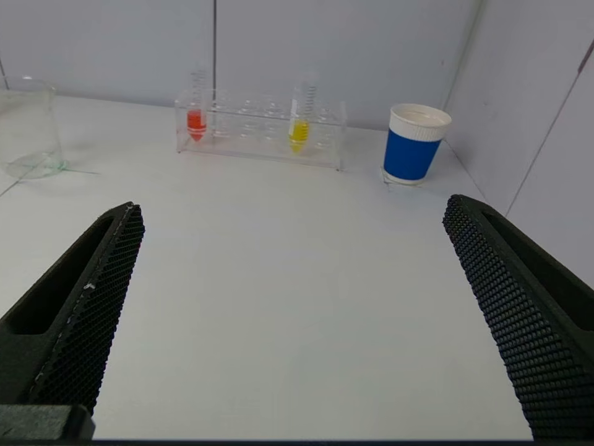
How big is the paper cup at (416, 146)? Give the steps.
Physical size ≈ 10.9 cm
Opposite edges: (411, 184), (422, 105)
Size in pixels = √((422 - 411)² + (184 - 105)²) = 80 px
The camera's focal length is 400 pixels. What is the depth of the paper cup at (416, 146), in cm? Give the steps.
Distance from the camera = focal length · physical size / size in pixels = 400 · 10.9 / 80 = 54.5 cm
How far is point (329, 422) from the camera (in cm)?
27.1
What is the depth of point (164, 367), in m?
0.297
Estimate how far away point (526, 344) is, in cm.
8.4
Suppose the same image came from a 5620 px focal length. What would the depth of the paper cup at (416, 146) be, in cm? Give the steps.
Distance from the camera = focal length · physical size / size in pixels = 5620 · 10.9 / 80 = 765.7 cm
